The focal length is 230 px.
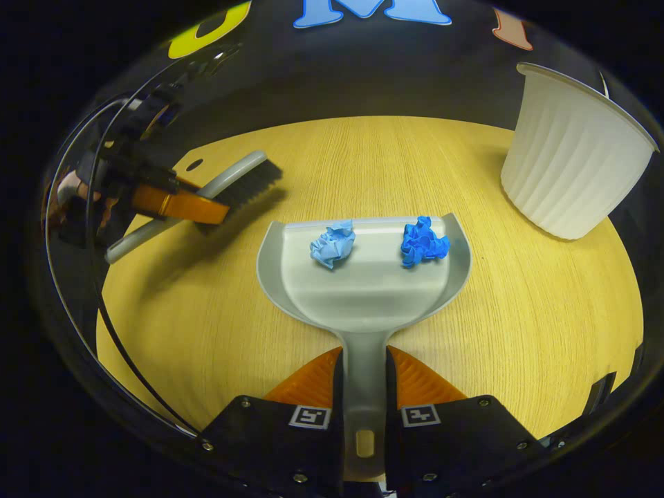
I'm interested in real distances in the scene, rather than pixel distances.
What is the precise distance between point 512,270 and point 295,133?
449mm

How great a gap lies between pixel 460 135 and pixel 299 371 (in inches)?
18.74

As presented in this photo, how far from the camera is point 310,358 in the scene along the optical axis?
0.532 feet

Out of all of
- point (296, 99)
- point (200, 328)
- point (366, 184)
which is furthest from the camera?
point (296, 99)

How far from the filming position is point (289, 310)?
159 mm

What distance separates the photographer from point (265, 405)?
6.9 centimetres

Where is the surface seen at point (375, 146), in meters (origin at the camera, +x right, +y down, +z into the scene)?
(0.065, -0.188, 0.318)

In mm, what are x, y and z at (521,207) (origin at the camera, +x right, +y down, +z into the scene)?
(234, -62, 196)

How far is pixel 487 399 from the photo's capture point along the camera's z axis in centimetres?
5.6

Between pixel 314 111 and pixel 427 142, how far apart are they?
26.2 cm

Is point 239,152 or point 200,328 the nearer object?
point 200,328

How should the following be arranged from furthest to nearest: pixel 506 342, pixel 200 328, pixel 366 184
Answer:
pixel 366 184, pixel 200 328, pixel 506 342

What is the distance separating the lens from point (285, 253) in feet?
0.693

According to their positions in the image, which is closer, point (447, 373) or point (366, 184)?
point (447, 373)

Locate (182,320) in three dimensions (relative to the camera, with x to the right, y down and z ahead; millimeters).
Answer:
(-178, 90, 201)

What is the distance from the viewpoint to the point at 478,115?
32.7 cm

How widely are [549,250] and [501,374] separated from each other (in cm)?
17.6

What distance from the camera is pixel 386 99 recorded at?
0.354 m

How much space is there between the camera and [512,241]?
18.5 cm

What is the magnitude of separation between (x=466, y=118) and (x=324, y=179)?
15.05 inches

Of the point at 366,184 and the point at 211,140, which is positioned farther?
the point at 211,140

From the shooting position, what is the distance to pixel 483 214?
212mm

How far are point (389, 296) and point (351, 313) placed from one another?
1.37 inches
